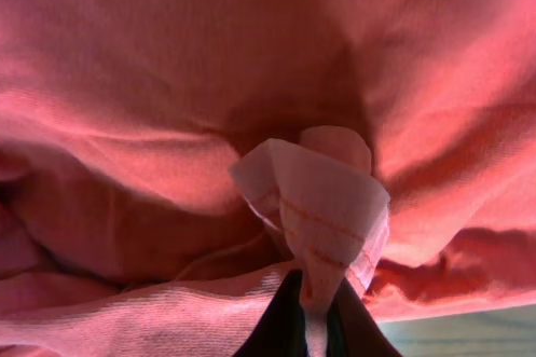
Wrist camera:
### From the fingertips, how far forward (along the gripper axis) is the red fabric at pixel 145,69?
35 millimetres

### Along the gripper frame's vertical axis, how far is the red fabric at pixel 145,69 from where the gripper points?
52 millimetres up

### Left or right of the claw is the red fabric at pixel 145,69?
Left

